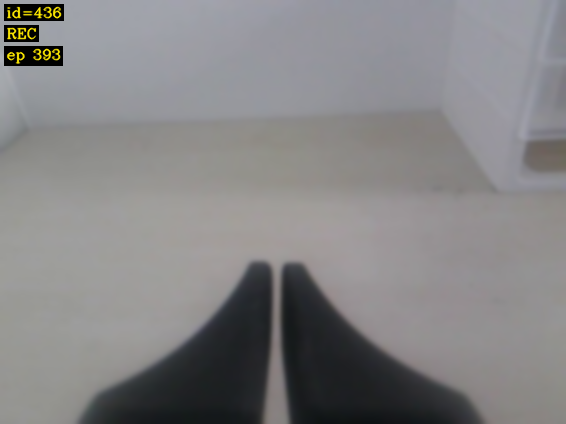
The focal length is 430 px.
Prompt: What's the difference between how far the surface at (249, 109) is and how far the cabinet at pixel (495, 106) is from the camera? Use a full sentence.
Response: The distance from the camera to the surface at (249, 109) minus the distance to the cabinet at pixel (495, 106) comes out to 0.170 m.

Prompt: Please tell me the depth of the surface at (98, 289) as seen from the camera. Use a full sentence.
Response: The z-distance from the camera to the surface at (98, 289) is 0.339 m.

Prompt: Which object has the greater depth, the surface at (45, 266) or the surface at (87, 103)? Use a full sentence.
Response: Between the surface at (45, 266) and the surface at (87, 103), the greater distance from the camera belongs to the surface at (87, 103).

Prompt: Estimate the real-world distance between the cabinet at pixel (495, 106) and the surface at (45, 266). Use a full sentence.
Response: The actual distance between the cabinet at pixel (495, 106) and the surface at (45, 266) is close to 0.442 m.

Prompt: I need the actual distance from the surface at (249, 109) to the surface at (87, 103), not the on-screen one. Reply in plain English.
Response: Straight-line distance, the surface at (249, 109) to the surface at (87, 103): 0.229 m.

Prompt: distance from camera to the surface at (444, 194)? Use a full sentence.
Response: The camera sees the surface at (444, 194) at a depth of 0.413 m.

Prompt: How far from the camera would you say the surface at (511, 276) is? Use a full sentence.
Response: From the lens, the surface at (511, 276) is about 0.317 m away.

